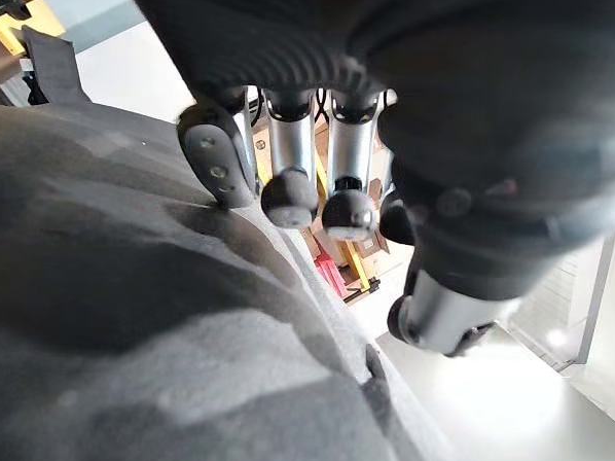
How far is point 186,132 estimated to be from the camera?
0.310 ft

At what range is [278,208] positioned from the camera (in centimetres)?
11.3

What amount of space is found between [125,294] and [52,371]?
23 mm

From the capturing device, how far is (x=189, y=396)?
67mm

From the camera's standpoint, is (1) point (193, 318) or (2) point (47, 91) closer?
(1) point (193, 318)

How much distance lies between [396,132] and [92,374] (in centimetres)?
7.9

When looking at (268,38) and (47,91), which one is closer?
(268,38)

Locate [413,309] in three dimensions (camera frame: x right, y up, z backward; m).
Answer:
(0.027, -0.020, -0.078)

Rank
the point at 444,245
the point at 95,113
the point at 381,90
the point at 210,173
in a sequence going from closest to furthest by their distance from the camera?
the point at 444,245 → the point at 381,90 → the point at 210,173 → the point at 95,113

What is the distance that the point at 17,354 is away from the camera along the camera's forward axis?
6.7 cm

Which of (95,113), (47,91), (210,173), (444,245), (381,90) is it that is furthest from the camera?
(47,91)

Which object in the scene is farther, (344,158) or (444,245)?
(344,158)

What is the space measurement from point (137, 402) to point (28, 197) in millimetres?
82

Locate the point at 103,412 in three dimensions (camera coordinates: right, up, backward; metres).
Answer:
(-0.040, -0.035, -0.062)

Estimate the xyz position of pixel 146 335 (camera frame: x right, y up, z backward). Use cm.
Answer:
(-3.9, -2.6, -7.7)

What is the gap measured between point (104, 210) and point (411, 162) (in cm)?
10.0

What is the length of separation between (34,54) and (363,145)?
54.92 inches

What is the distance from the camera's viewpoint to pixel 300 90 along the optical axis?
86 mm

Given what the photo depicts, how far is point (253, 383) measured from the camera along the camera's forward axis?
0.071 meters

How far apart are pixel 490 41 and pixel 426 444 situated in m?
0.091

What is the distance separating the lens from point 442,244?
60 millimetres

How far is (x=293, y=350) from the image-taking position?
0.082 metres

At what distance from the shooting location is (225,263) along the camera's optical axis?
0.099 metres
